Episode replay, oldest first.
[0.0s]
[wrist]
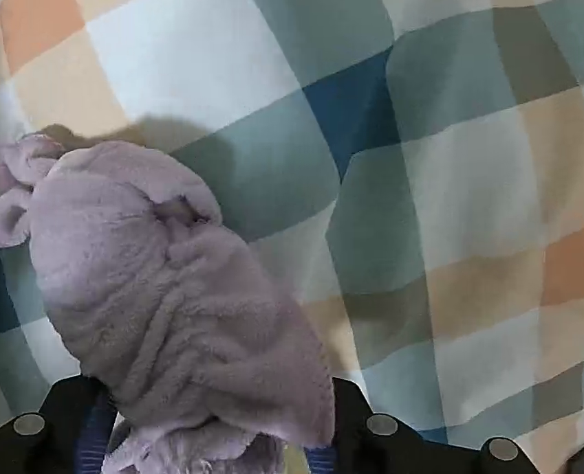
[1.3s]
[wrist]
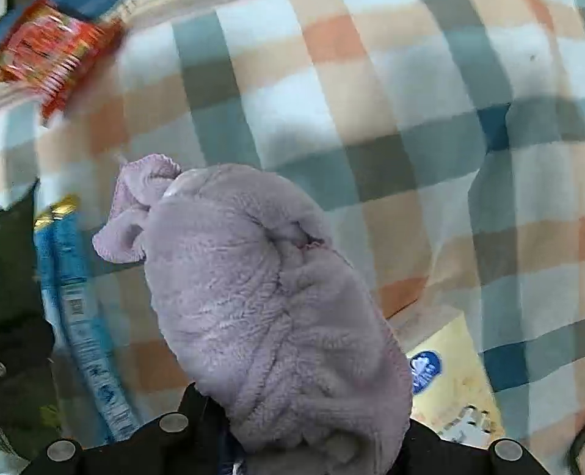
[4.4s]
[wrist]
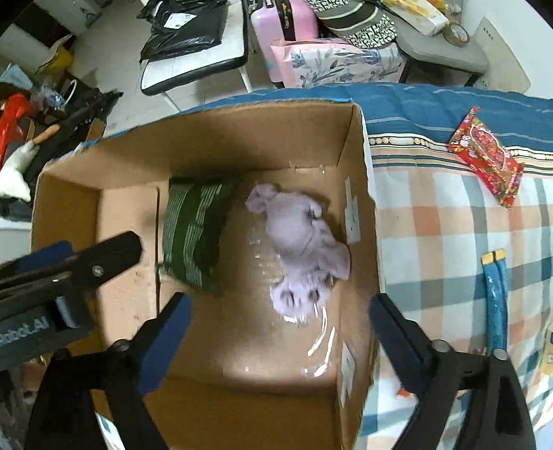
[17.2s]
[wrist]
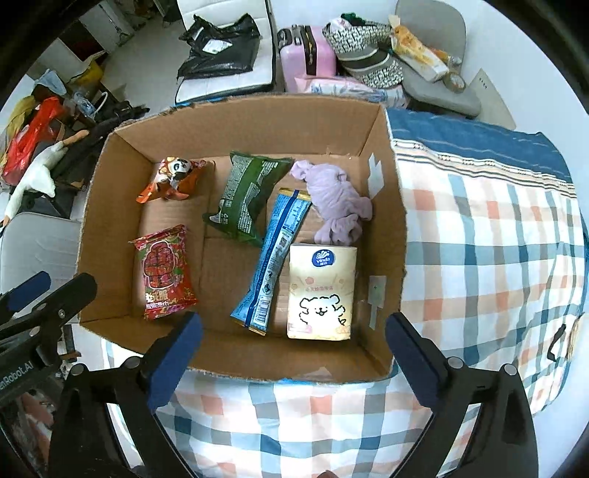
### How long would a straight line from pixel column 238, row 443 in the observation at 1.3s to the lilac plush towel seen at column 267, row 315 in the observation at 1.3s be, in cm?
That's roughly 3.3 centimeters.

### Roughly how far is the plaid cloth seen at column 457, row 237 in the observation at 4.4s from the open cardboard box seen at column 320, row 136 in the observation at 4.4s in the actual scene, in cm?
Somewhere around 17.4 centimeters.

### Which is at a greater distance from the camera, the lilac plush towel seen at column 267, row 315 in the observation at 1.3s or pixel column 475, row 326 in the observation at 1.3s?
My answer is pixel column 475, row 326 in the observation at 1.3s.

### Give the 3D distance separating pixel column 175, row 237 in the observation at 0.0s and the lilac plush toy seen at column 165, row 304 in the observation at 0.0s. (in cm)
Estimated: 1.6 centimeters.

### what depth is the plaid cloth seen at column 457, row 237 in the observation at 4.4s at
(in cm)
Around 19.6 centimeters.

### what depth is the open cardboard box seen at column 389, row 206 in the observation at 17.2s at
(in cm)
18.4 centimeters, roughly.

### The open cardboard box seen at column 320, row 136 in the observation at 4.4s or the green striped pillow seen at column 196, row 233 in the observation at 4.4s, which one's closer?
That would be the open cardboard box.

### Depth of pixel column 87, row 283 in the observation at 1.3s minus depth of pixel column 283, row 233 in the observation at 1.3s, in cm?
Roughly 10.8 centimeters farther from the camera.

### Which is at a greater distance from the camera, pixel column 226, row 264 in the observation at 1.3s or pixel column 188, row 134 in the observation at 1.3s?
Pixel column 188, row 134 in the observation at 1.3s lies farther out.

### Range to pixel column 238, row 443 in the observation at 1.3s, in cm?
Roughly 7.8 centimeters from the viewpoint.

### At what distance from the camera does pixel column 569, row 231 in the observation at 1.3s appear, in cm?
It's 17.2 centimeters away.

